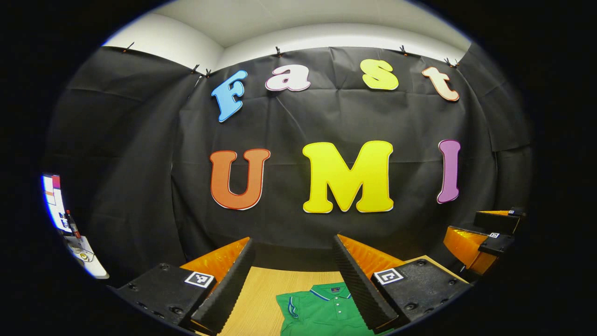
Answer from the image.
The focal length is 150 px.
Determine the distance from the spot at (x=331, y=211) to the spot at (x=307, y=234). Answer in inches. Looks like 5.2 in.
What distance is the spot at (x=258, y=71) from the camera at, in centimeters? Approximately 59.3 cm.
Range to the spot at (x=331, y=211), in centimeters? Its depth is about 48.9 cm.
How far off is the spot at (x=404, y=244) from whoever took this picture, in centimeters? 44.7 cm from the camera.
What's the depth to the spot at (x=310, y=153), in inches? 20.5 in from the camera.
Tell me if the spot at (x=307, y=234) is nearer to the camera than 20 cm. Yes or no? No
